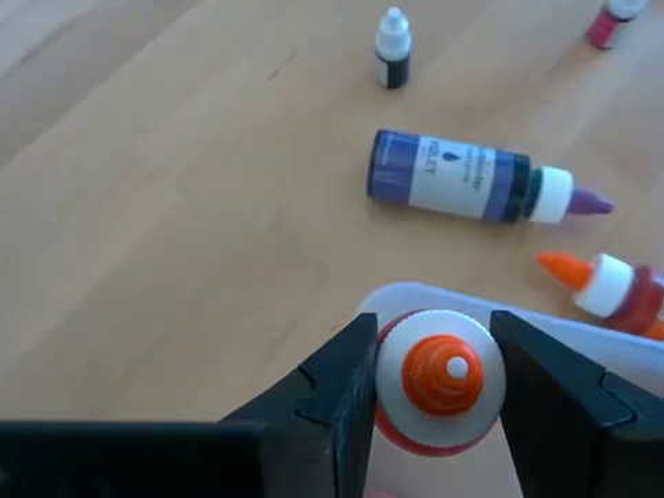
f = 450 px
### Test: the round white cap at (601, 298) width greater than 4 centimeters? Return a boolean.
False

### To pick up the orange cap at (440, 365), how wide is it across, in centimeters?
I'd say 1.5 centimeters.

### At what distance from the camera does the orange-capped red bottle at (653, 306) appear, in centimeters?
19.4 centimeters or so.

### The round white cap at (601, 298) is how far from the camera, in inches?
The camera is 7.9 inches from the round white cap at (601, 298).

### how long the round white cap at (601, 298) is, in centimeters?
I make the round white cap at (601, 298) about 2.7 centimeters.

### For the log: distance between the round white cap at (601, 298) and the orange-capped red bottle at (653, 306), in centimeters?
It's about 2.1 centimeters.

